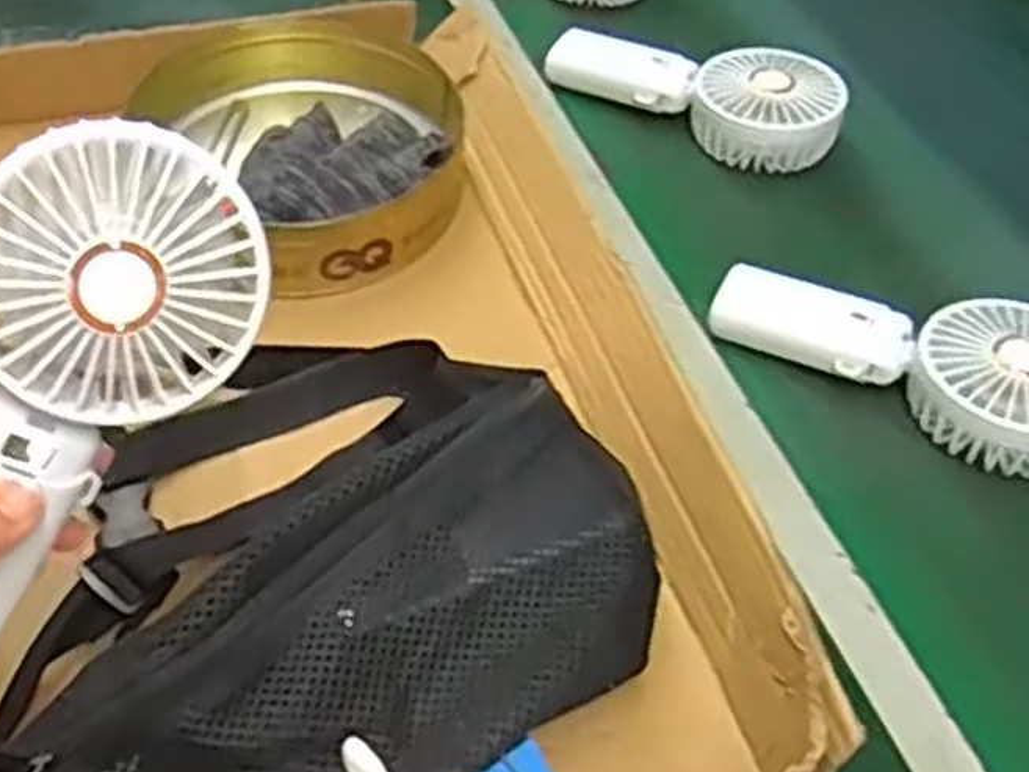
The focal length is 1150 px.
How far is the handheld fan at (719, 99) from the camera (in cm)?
73.6
